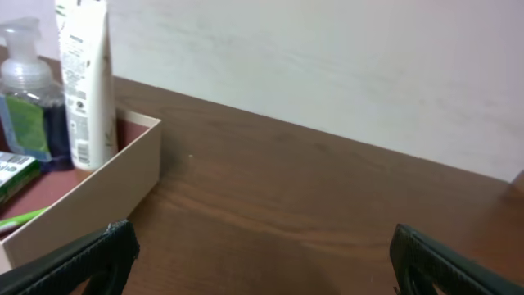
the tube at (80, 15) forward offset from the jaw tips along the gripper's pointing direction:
0.19 meters
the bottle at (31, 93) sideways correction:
left 0.24 meters
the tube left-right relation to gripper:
left
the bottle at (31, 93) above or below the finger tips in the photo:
above
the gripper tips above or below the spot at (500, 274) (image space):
above
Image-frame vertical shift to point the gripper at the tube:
up
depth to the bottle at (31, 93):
0.28 meters
